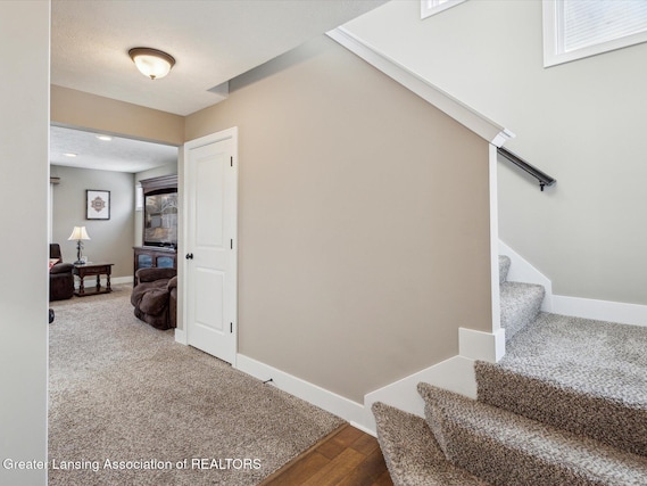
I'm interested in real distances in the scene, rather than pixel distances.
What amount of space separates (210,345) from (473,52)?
3484mm

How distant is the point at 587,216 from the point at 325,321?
1.88m

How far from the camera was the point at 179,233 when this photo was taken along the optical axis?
3.66 metres

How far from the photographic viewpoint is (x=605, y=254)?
6.85 feet

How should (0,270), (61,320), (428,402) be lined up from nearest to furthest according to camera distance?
1. (0,270)
2. (428,402)
3. (61,320)

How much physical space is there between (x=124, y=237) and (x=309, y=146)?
7.03 meters

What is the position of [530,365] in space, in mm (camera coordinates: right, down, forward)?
(953, 564, 1499)

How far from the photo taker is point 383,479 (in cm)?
163

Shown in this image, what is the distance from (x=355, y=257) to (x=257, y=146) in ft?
4.47

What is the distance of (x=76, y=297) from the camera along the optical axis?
6.06m

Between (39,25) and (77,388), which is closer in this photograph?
(39,25)

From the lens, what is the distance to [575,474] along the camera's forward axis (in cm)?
108

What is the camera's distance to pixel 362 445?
1.91m

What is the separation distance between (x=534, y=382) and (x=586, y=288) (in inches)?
47.1

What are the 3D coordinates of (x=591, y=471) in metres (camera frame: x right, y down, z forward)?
(0.89, 0.75, 1.07)

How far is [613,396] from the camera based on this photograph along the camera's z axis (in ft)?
4.01

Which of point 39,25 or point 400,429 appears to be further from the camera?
point 400,429

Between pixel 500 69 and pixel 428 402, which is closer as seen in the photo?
pixel 428 402

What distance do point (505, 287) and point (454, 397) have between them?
1.06 m

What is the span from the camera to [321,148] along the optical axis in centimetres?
233

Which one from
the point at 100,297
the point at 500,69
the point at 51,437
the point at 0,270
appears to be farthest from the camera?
the point at 100,297

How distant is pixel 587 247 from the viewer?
2.15 m

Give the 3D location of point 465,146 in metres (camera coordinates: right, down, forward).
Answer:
(0.72, -0.49, 1.66)
